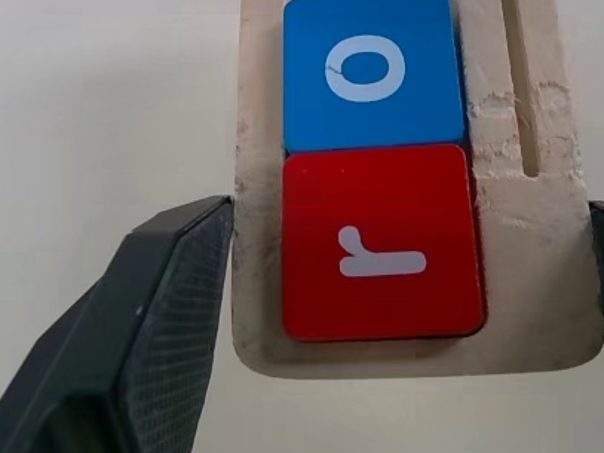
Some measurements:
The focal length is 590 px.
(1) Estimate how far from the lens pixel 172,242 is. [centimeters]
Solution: 7.8 cm.
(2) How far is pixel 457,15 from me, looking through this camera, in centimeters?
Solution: 10.5 cm.
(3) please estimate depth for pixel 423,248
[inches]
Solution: 3.6 in.
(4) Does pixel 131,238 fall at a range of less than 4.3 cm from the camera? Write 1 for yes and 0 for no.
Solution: 0
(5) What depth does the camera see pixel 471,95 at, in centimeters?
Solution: 9.9 cm.
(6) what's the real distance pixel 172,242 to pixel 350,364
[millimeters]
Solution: 36 mm.
